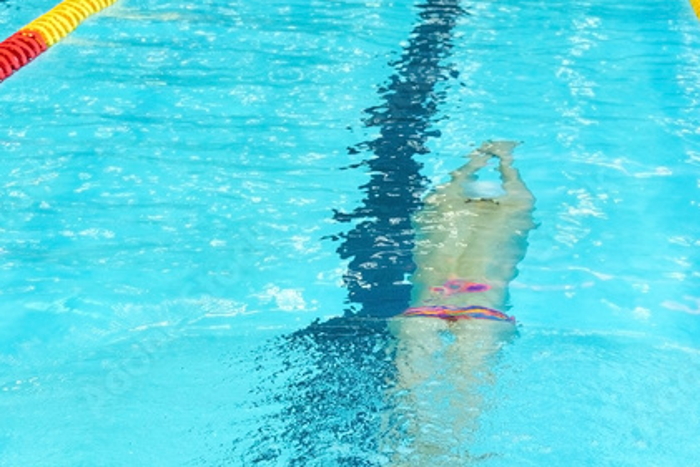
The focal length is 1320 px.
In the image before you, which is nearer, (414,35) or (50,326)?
(50,326)

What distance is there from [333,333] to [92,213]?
2.81 ft

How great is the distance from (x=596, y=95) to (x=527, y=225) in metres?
1.00

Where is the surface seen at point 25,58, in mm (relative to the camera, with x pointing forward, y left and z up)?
(4265, 1040, 558)

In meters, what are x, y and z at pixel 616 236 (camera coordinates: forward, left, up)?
(3.26, -0.65, -0.01)

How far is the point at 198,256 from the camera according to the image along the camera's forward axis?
3049 mm

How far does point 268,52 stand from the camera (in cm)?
445

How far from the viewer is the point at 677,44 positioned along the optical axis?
4707 mm

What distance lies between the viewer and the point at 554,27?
4828mm

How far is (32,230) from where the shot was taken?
10.4ft

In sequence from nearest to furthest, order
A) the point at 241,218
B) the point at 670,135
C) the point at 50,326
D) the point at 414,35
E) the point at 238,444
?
the point at 238,444
the point at 50,326
the point at 241,218
the point at 670,135
the point at 414,35

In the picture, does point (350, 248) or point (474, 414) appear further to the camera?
point (350, 248)

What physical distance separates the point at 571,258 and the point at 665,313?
32 cm

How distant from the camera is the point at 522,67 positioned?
4415mm

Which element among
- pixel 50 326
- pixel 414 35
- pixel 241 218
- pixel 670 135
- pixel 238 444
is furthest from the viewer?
pixel 414 35

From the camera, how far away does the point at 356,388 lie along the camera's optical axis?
2.46 m

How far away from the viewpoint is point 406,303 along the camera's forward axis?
9.24 ft

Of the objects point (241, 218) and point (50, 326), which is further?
point (241, 218)

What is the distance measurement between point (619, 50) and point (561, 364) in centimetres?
225

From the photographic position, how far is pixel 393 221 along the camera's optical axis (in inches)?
128

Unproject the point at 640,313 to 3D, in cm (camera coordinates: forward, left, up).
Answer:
(288, -63, -17)

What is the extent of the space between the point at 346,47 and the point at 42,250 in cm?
178

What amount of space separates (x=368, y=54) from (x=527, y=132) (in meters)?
0.85
